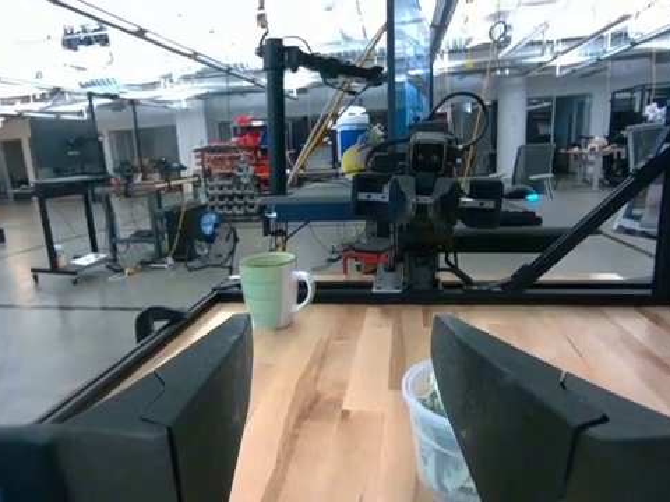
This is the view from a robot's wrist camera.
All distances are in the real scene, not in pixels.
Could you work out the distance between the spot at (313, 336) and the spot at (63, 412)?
I get 0.27 metres.
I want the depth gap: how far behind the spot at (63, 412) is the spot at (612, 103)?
That's about 3.64 metres.
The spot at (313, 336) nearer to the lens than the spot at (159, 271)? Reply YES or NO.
YES.
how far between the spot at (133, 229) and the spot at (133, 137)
It comes to 1.07 metres.
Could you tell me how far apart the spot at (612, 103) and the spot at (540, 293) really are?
~4.25 metres
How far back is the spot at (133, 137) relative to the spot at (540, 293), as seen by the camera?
Roughly 3.71 metres farther from the camera.
